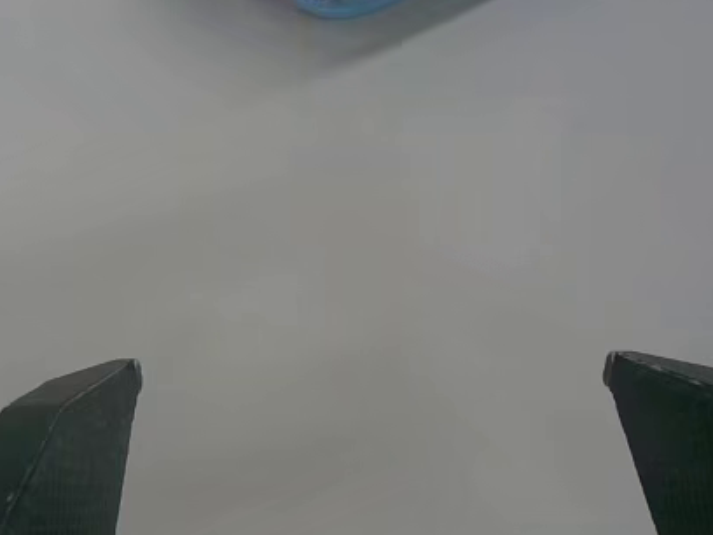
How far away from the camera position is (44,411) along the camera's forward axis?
0.225ft

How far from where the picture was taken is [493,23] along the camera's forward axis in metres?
0.23

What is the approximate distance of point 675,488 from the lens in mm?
85

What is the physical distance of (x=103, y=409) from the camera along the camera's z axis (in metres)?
0.08

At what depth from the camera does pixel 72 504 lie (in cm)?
6.8

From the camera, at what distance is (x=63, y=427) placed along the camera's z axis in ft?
0.23

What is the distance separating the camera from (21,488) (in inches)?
2.32

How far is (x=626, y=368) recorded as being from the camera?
3.89 inches

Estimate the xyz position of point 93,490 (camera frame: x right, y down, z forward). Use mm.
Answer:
(-30, 26, 75)

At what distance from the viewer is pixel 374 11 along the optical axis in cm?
23.3

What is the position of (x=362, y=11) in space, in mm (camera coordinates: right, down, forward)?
(2, -82, 231)

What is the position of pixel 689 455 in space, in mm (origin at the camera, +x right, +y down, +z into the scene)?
(39, 22, 83)
